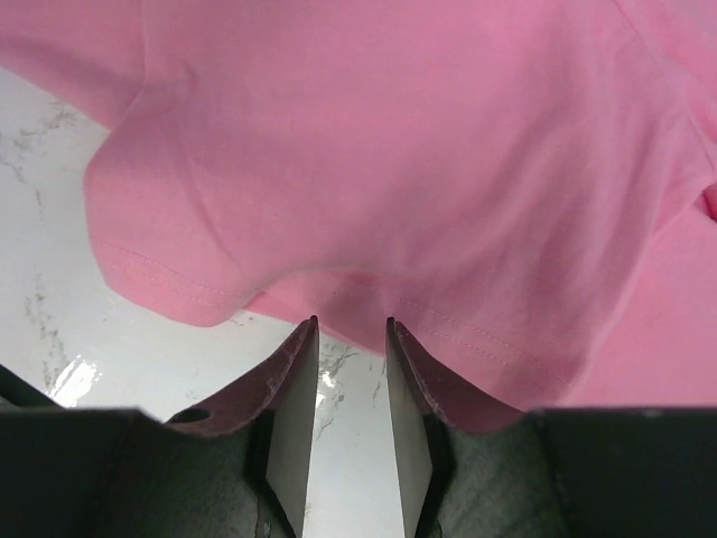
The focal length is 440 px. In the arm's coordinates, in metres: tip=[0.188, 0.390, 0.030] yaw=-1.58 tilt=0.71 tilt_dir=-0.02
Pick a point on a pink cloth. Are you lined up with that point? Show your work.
Pink cloth: at (484, 173)
Going straight down, the gripper lands at: (350, 320)
Gap right in the picture ≈ 0.047 m
Gap up in the picture ≈ 0.052 m
Picture right, in the arm's axes = (cos(yaw), sin(yaw)) = (cos(-1.58), sin(-1.58)) = (-0.009, -1.000)
Picture up, in the arm's axes = (-sin(yaw), cos(yaw)) = (1.000, -0.009)
Move = gap right × picture right + gap up × picture up = 0.047 × (-0.009, -1.000) + 0.052 × (1.000, -0.009) = (0.052, -0.047) m
New position = tip + move = (0.188, 0.390) + (0.052, -0.047) = (0.240, 0.343) m
Length of the move = √(0.052² + (-0.047)²) = 0.070 m
Lined up (within 0.02 m)? 0.070 ≥ 0.02, so no
